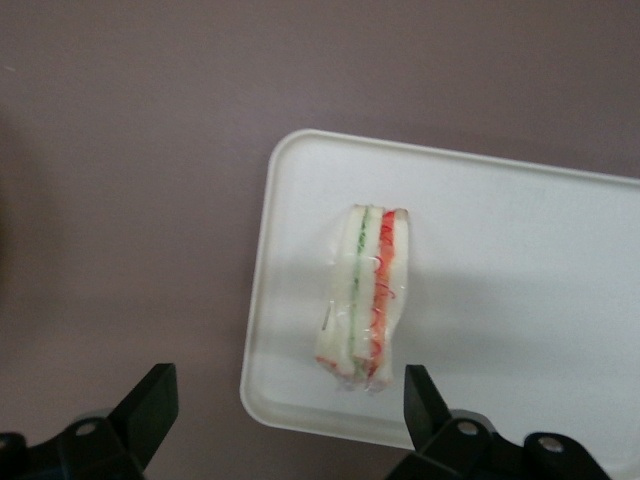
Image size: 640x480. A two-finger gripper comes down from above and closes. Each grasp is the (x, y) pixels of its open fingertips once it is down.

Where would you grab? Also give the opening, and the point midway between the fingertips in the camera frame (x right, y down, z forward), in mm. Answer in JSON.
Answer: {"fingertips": [[300, 322], [414, 353]], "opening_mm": 88, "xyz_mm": [26, 69, 291]}

